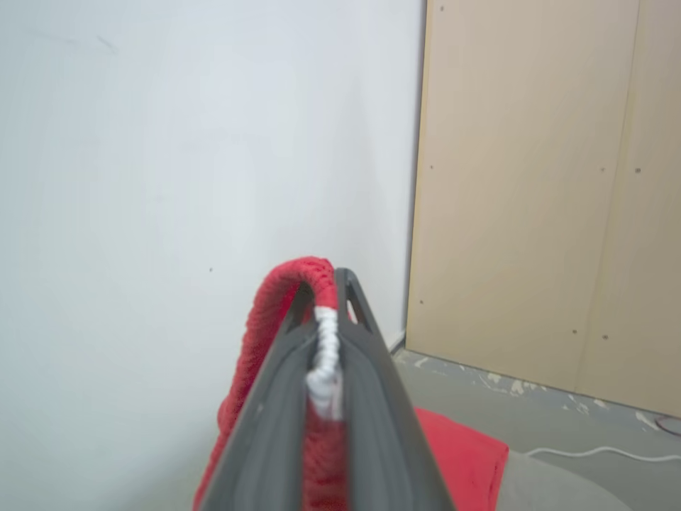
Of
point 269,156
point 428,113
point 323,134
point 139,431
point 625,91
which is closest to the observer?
point 139,431

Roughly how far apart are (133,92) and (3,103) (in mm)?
141

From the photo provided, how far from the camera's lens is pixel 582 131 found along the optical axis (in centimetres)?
101.6

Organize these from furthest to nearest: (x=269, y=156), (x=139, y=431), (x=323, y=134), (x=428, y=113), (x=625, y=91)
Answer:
(x=428, y=113), (x=625, y=91), (x=323, y=134), (x=269, y=156), (x=139, y=431)

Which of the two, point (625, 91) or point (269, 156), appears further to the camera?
point (625, 91)

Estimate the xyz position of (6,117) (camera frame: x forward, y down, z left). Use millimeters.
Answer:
(321, -139, 333)

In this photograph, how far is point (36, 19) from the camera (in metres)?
0.326

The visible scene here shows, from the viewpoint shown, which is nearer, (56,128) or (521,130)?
(56,128)

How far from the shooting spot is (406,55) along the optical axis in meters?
1.111

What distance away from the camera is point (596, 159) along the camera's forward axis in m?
1.009

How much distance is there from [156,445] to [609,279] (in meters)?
1.232

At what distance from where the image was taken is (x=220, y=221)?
582 mm

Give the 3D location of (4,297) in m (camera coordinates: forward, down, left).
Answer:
(0.344, 0.044, 0.364)

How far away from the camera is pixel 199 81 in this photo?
1.645 ft

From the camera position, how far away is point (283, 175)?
2.285 ft

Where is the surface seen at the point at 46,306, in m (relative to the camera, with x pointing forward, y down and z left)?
(0.379, 0.060, 0.346)

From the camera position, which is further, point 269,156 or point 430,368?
point 430,368

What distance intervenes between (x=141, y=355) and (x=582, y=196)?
1193mm

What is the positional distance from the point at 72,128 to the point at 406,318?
1249mm

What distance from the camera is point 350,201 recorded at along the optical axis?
3.076ft

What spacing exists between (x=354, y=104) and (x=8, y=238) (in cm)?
75.8

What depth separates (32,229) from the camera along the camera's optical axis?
14.09 inches

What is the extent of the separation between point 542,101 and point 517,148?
5.70 inches
